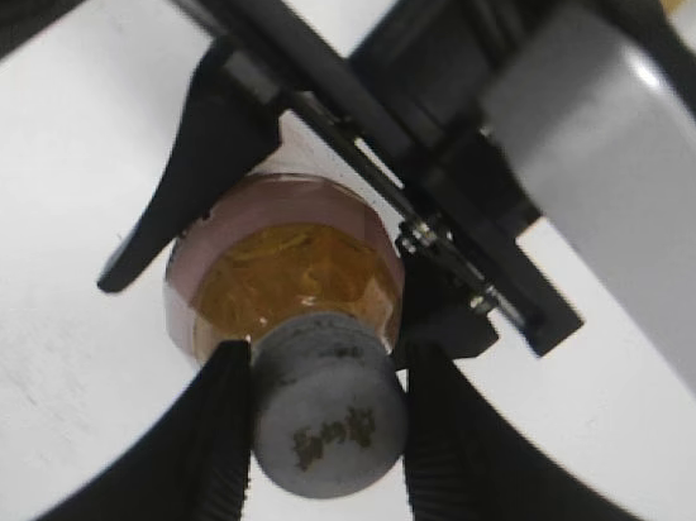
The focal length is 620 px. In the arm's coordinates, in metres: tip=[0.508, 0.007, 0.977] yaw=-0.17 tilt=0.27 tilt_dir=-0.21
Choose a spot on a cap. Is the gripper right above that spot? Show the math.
Cap: pixel (328, 421)
Going straight down, the gripper lands at: (331, 395)
Error right in the picture ≈ -0.005 m
Error up in the picture ≈ 0.006 m (as if seen from straight overhead; perspective puts the point's pixel below the landing spot)
Picture right, in the arm's axes = (cos(yaw), sin(yaw)) = (cos(-0.17), sin(-0.17)) = (0.986, -0.169)
Picture up, in the arm's axes = (-sin(yaw), cos(yaw)) = (0.169, 0.986)
Move = error right * picture right + error up * picture up = -0.005 * (0.986, -0.169) + 0.006 * (0.169, 0.986) = (-0.004, 0.007) m
New position = tip + move = (0.508, 0.007) + (-0.004, 0.007) = (0.504, 0.014) m
Length of the move = sqrt((-0.004)^2 + 0.007^2) = 0.008 m
Lined up (within 0.02 m)? 0.008 < 0.02, so yes
